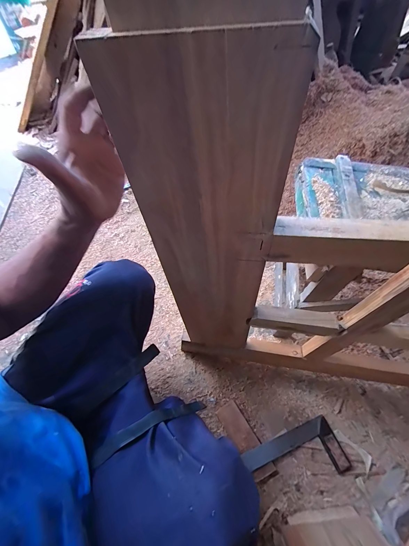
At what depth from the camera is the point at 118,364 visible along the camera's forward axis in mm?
406

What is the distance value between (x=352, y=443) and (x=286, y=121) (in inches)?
32.23

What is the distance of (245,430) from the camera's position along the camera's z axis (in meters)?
0.598

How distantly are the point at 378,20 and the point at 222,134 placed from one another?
2.179 metres

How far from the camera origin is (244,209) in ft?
0.763

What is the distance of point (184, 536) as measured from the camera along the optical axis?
0.796 ft

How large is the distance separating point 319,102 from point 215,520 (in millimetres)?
1333

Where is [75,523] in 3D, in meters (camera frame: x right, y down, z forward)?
(-0.148, 0.288, 0.260)

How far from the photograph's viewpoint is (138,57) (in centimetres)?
14.5

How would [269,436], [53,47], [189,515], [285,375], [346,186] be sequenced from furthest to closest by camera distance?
[53,47], [285,375], [269,436], [346,186], [189,515]

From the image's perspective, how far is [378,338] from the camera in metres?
0.444

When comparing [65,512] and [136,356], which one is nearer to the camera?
[65,512]

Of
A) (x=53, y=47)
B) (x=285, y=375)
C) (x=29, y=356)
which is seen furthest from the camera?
(x=53, y=47)

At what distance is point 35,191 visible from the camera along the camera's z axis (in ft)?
3.694

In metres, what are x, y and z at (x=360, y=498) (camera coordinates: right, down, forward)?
(0.387, 0.559, 0.562)

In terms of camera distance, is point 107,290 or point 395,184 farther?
point 395,184

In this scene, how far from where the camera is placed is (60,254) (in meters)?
0.322

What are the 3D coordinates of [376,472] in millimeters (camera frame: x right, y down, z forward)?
(453, 524, 594)

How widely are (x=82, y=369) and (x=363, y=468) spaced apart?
29.23 inches

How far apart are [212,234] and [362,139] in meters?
0.992

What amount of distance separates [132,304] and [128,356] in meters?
0.095

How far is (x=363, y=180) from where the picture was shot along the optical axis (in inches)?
18.85
